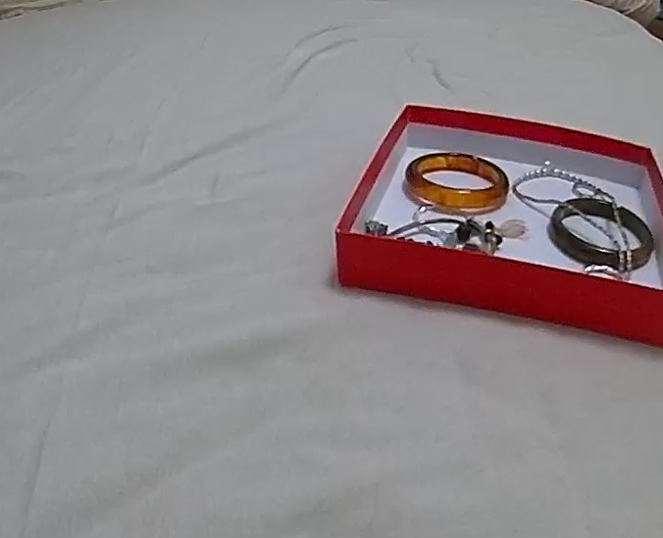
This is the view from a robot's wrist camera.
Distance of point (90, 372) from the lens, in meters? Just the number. 0.296
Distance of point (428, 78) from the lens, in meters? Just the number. 0.672
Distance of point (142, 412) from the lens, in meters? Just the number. 0.273
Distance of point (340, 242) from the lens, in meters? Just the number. 0.336
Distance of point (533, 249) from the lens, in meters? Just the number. 0.381
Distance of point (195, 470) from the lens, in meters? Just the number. 0.246
